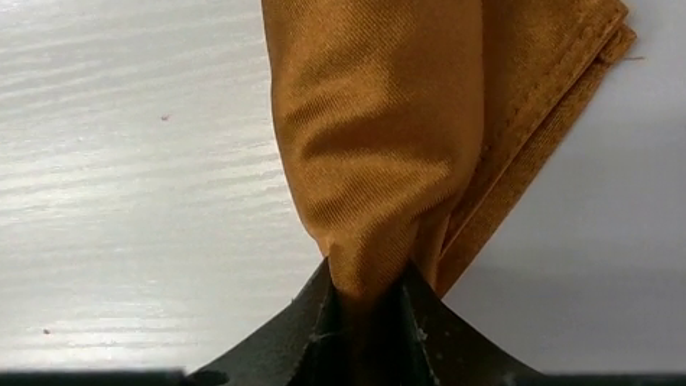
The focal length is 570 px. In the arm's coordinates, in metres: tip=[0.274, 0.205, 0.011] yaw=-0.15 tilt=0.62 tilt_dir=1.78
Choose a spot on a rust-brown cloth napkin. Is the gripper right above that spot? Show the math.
Rust-brown cloth napkin: at (442, 42)
Going straight down, the gripper lands at: (373, 263)
Error right in the picture ~ 0.019 m
Error up in the picture ~ 0.059 m
Picture right, in the arm's axes = (cos(yaw), sin(yaw)) = (cos(-0.15), sin(-0.15)) = (0.989, -0.149)
Picture up, in the arm's axes = (-sin(yaw), cos(yaw)) = (0.149, 0.989)
Move = error right * picture right + error up * picture up = 0.019 * (0.989, -0.149) + 0.059 * (0.149, 0.989) = (0.028, 0.056) m
New position = tip + move = (0.274, 0.205) + (0.028, 0.056) = (0.302, 0.261) m
Length of the move = sqrt(0.028**2 + 0.056**2) = 0.063 m
Lined up (within 0.02 m)? 0.063 >= 0.02, so no
